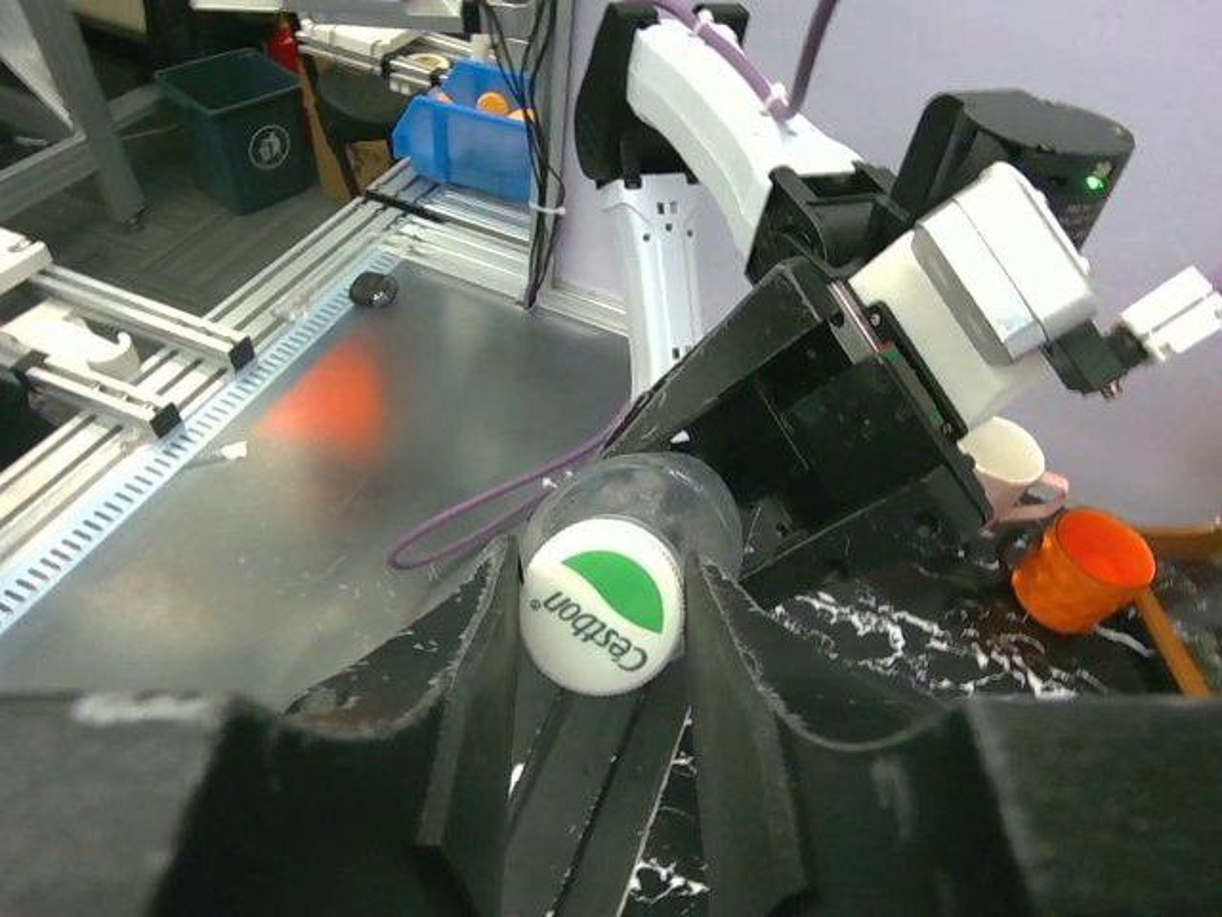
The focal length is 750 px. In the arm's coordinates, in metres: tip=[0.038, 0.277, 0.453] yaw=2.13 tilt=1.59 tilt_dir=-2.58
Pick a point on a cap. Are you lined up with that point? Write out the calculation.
Cap: at (600, 616)
Spot straight below the gripper: (609, 564)
Offset right in the picture ≈ -0.003 m
Offset up in the picture ≈ -0.014 m
Picture right, in the arm's axes = (cos(yaw), sin(yaw)) = (cos(2.13), sin(2.13)) = (-0.531, 0.848)
Picture up, in the arm's axes = (-sin(yaw), cos(yaw)) = (-0.848, -0.531)
Move = offset right * picture right + offset up * picture up = -0.003 * (-0.531, 0.848) + (-0.014) * (-0.848, -0.531) = (0.013, 0.005) m
New position = tip + move = (0.038, 0.277) + (0.013, 0.005) = (0.051, 0.282) m
Distance to move = sqrt(0.013^2 + 0.005^2) = 0.014 m
Lined up (within 0.02 m)? 0.014 < 0.02, so yes
